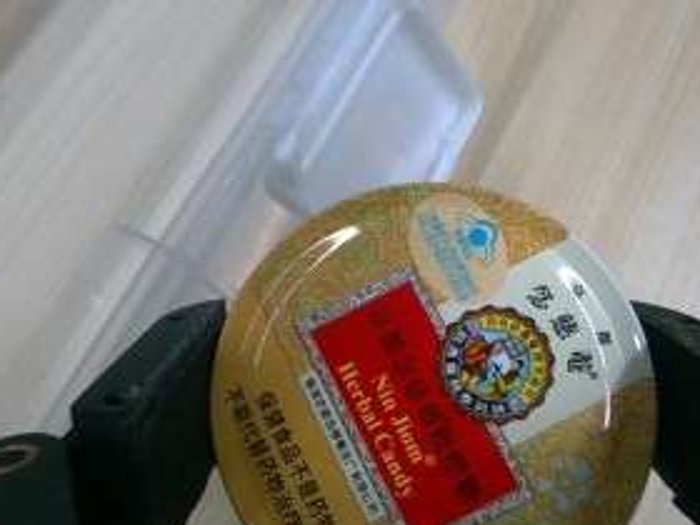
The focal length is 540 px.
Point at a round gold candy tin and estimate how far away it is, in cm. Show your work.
Location: (436, 383)
Opposite edges: (213, 391), (653, 391)
Span in the image = 653 - 213 = 440 px
Actual span ~ 6.4 cm
Depth = focal length * actual span / span in the image = 540 * 6.4 / 440 = 7.9 cm
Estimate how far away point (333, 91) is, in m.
0.128
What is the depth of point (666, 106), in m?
0.230
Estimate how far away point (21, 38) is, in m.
0.251
